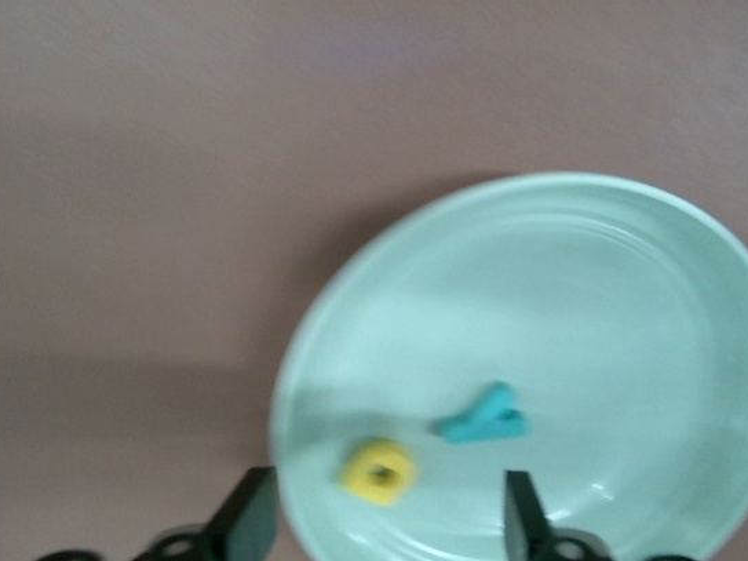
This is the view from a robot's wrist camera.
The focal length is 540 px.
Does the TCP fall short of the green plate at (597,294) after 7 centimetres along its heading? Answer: no
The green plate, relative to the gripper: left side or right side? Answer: right
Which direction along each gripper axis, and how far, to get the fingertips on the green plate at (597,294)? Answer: 7.7 centimetres right / 5.6 centimetres up / 5.0 centimetres forward
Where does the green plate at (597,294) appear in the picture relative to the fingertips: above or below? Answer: above
